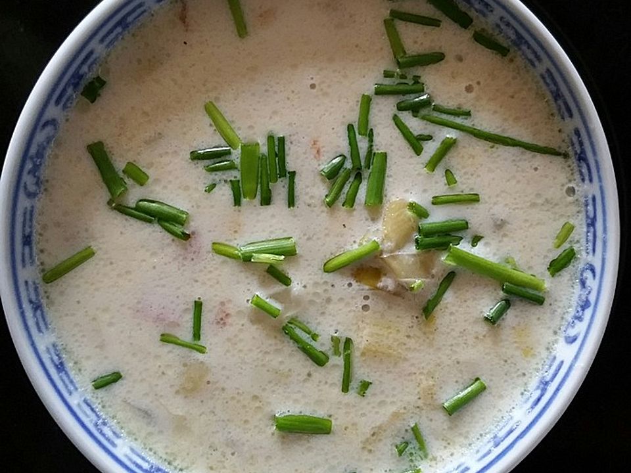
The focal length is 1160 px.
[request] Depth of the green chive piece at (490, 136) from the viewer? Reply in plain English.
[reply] 285mm.
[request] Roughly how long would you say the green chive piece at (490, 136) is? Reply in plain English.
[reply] Roughly 36mm at its longest.
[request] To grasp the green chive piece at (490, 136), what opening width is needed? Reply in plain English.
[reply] Somewhere near 2mm.
